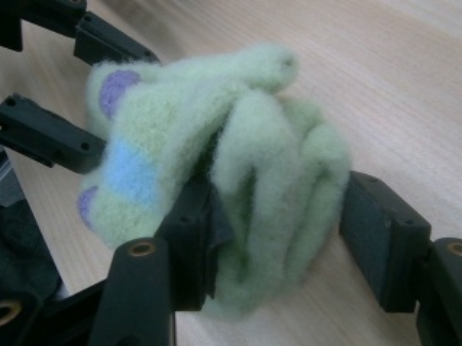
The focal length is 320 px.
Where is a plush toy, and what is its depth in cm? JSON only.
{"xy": [196, 100], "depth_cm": 8.3}
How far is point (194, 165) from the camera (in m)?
0.087
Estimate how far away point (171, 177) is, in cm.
8.5
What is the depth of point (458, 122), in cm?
10.7
